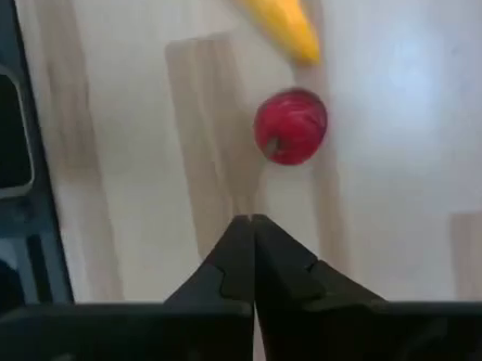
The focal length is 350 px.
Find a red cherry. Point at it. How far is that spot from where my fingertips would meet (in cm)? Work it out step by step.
Where the fingertips would meet: at (249, 227), depth: about 10.9 cm
Red cherry: at (291, 124), depth: about 10.7 cm
Forward = object depth - fingertip depth = 10.7 - 10.9 = -0.2 cm
Right of the fingertips: about 1.3 cm
Down from the fingertips: about -3.2 cm
Total distance = sqrt(forward^2 + right^2 + down^2) = sqrt((-0.2)^2 + 1.3^2 + (-3.2)^2) = 3.5 cm
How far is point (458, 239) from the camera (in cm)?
11.7
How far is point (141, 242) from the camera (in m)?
0.133
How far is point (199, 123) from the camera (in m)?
0.126
